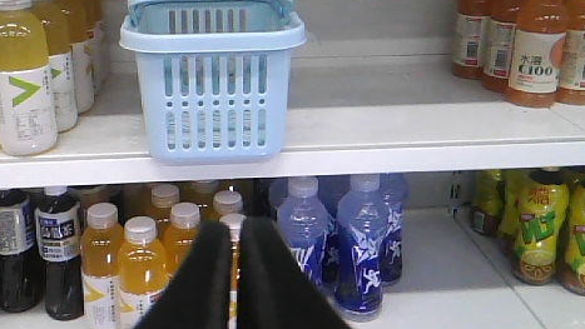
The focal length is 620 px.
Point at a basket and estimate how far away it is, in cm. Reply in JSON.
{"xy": [213, 45], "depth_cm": 62.2}
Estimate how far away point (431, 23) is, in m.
1.044
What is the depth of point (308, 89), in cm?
93.5
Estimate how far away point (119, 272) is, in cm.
79.3
